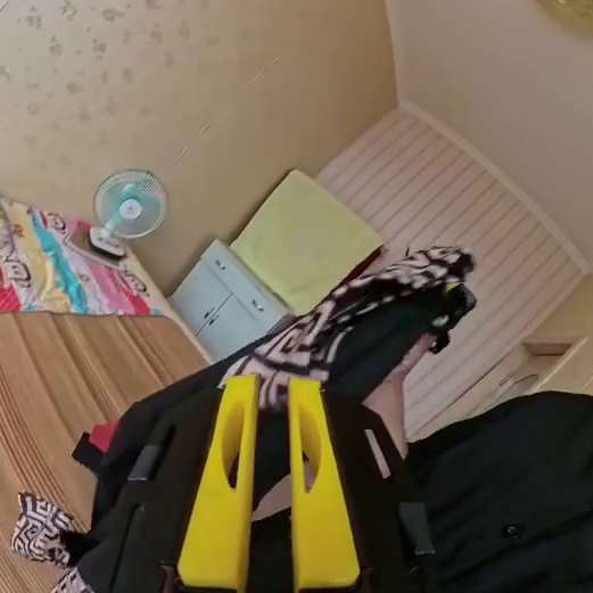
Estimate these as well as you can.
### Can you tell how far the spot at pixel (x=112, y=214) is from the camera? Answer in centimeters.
160 centimeters.

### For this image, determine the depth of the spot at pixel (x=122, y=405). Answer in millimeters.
1021 millimeters.

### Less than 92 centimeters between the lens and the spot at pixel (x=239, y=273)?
No.

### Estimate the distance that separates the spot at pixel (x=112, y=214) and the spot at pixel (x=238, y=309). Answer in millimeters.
968 millimeters.

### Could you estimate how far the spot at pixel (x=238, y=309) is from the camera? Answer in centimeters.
208 centimeters.

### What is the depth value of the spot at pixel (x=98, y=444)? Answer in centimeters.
72 centimeters.

